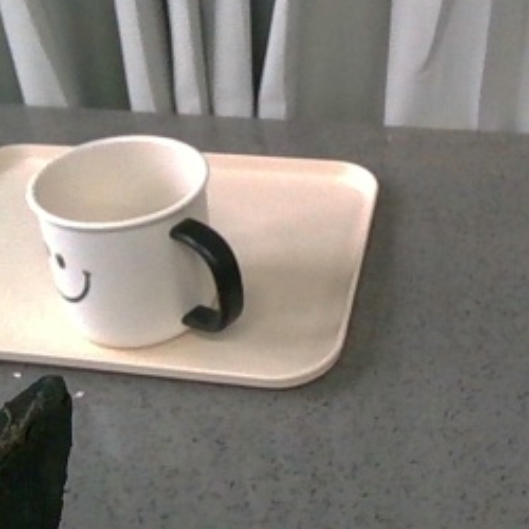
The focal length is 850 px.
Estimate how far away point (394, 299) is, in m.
0.496
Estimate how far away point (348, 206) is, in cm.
58.1
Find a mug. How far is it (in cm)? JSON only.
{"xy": [142, 269], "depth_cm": 42.0}
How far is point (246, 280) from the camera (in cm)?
51.2
